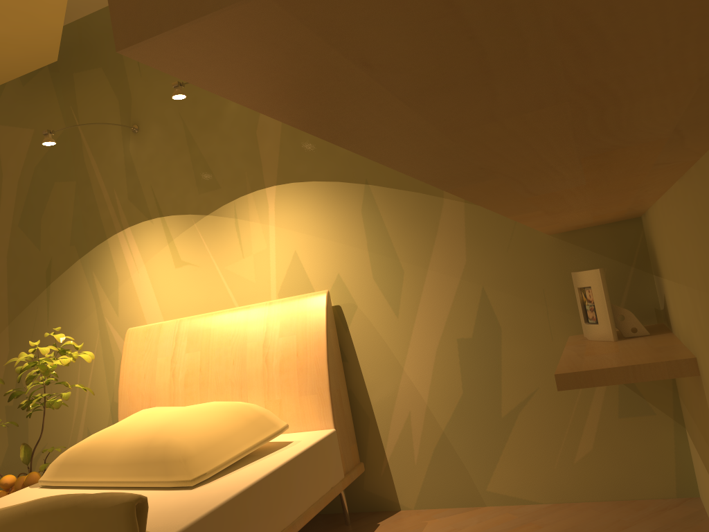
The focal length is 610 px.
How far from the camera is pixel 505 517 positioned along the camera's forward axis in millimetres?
2125

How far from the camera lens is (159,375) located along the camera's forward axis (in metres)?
2.61

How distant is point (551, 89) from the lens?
1.25ft

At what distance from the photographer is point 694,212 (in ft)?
3.20

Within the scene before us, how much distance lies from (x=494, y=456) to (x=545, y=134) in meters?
1.95

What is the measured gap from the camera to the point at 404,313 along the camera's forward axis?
2366 mm

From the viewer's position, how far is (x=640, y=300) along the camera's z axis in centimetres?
206

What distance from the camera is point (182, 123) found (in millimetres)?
2737

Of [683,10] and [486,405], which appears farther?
[486,405]

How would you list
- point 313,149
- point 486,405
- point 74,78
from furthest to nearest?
1. point 74,78
2. point 313,149
3. point 486,405

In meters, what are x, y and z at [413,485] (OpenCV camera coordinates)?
(0.23, 0.84, 2.36)

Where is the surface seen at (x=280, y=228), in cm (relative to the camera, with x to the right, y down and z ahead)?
(-31, -15, 256)

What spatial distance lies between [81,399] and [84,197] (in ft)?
3.20

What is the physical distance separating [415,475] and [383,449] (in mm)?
156

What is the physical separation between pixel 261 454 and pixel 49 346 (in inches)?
38.0

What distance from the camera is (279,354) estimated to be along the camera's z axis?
2399 millimetres

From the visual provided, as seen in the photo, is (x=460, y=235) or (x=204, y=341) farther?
(x=204, y=341)

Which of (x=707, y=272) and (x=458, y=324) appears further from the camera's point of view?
(x=458, y=324)

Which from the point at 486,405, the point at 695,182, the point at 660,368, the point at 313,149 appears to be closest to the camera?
the point at 695,182

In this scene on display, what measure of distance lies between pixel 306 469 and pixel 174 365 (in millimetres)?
885

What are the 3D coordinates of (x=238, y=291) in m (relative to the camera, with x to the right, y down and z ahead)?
(-0.50, 0.11, 2.64)

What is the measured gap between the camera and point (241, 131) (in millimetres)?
2624

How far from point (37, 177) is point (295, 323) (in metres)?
1.64
